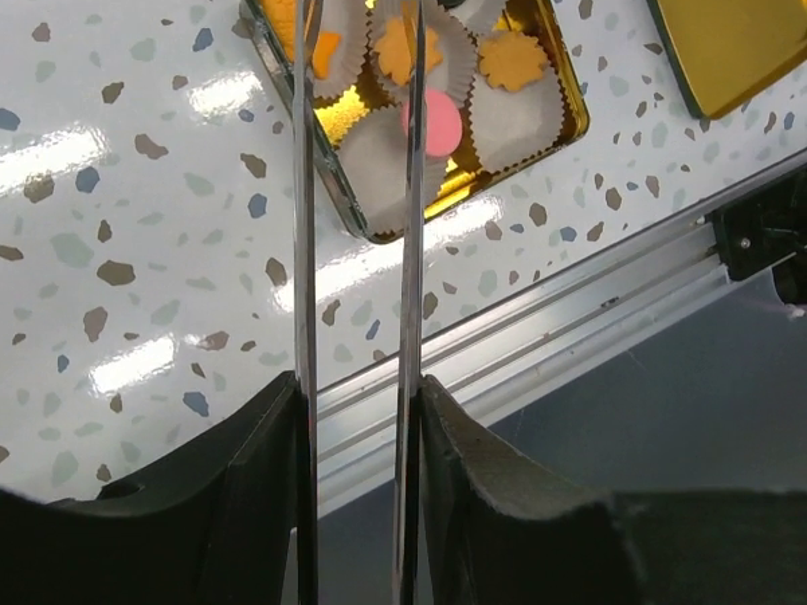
If the gripper must move toward the white paper cup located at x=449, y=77, should it shift left or right in the camera image?
=> Right
Would a rightward sideways sweep of the gripper, in the camera's view, be the direction that could clip the pink cookie located at x=442, y=116?
=> Yes
